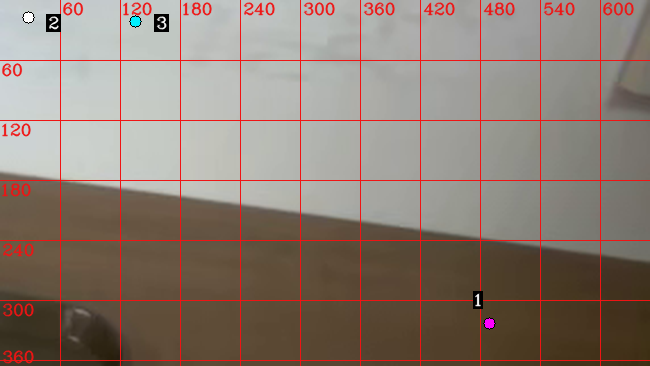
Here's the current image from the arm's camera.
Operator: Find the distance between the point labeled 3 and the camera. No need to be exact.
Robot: Somewhere near 22 inches.
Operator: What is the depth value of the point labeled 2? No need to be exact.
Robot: The point labeled 2 sits about 22 inches away.
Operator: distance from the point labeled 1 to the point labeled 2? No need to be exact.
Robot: Somewhere around 16 inches.
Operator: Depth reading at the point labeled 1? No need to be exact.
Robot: It's about 21 inches away.
